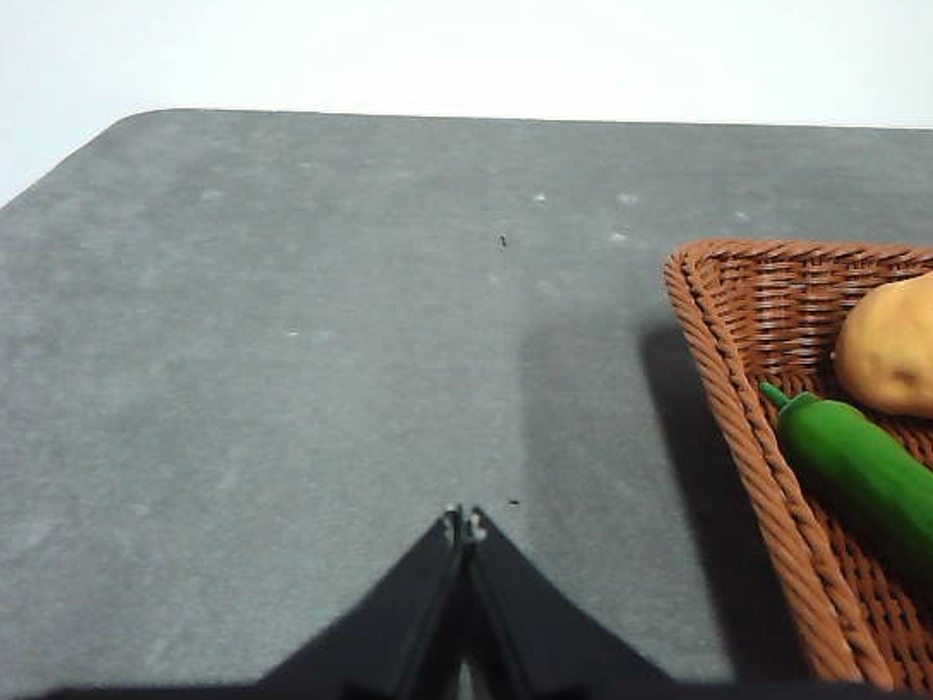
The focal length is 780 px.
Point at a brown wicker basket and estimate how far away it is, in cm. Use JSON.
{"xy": [762, 306], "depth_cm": 36.3}
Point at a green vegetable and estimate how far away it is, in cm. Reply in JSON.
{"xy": [890, 500], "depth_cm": 25.6}
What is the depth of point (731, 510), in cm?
30.4
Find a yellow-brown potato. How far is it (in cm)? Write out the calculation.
Location: (918, 345)
Edge pixels: (917, 277), (917, 416)
Apparent span = 416 - 277 = 139 px
Real span ≈ 5.6 cm
Distance = focal length · real span / apparent span = 780 · 5.6 / 139 = 31.4 cm
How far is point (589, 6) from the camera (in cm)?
67.8
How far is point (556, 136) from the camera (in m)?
0.692
